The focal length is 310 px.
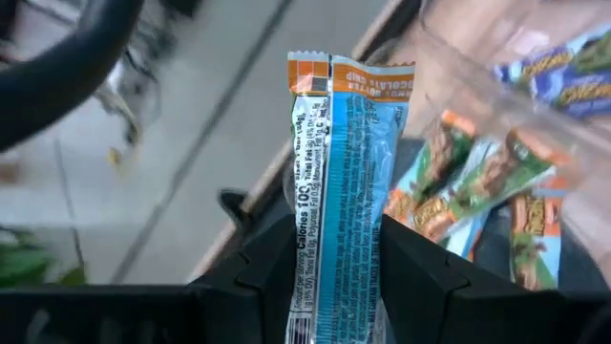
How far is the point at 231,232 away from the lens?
17.10 inches

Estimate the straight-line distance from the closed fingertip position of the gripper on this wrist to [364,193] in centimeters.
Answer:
2.2

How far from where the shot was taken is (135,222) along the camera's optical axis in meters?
2.639

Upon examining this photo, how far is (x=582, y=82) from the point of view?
236mm

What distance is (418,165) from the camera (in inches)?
12.14

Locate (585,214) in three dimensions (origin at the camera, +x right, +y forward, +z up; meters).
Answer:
(0.218, 0.239, -0.031)

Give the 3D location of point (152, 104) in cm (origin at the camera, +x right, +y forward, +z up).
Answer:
(-144.7, 286.0, 65.8)

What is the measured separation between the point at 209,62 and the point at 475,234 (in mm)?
2505

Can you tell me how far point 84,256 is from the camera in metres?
3.119

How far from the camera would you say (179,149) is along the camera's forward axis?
2.449 m

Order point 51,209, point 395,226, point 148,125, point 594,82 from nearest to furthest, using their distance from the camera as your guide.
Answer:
1. point 395,226
2. point 594,82
3. point 148,125
4. point 51,209

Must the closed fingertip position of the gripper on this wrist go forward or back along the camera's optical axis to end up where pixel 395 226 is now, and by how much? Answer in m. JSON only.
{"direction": "back", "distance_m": 0.018}

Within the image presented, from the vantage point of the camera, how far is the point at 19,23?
221.1 centimetres

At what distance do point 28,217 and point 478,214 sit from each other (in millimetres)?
5600

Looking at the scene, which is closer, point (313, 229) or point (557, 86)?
point (313, 229)

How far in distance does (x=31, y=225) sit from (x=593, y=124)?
18.262 ft

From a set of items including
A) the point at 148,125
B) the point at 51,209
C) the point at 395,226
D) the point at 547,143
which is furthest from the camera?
the point at 51,209

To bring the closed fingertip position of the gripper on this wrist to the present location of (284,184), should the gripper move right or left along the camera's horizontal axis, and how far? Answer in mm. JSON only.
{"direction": "left", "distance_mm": 40}

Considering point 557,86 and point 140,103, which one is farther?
point 140,103

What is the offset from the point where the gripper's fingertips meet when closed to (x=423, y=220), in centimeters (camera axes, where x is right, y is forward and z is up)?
(9.9, 18.1, -2.3)

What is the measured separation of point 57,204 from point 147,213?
2.129 metres

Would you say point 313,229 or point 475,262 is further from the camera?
point 475,262

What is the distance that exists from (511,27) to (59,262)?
14.771ft

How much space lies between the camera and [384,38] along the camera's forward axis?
367 mm

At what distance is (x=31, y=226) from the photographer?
4128 millimetres

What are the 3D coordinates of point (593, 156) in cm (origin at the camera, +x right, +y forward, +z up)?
(22.7, 24.3, 1.5)

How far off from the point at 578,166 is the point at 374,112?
250mm
